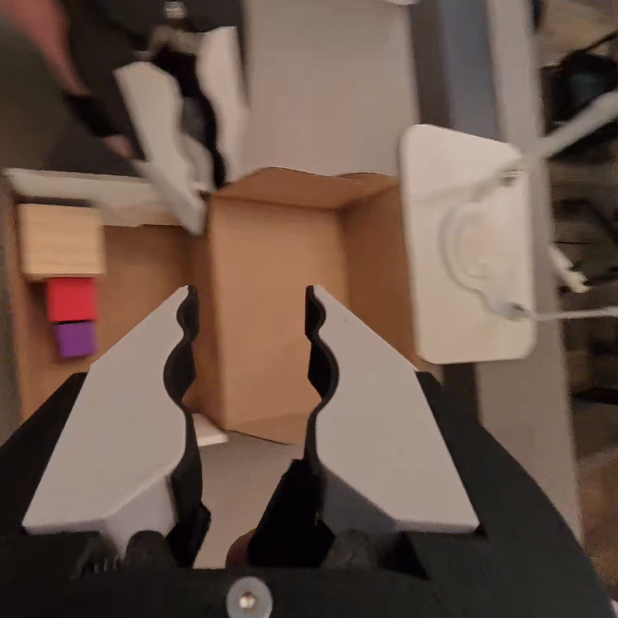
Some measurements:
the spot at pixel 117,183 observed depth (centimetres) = 21.4
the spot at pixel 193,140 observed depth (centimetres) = 24.6
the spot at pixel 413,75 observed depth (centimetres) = 41.0
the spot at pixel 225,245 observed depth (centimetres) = 24.2
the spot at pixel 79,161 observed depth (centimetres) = 24.9
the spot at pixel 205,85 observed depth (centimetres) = 20.4
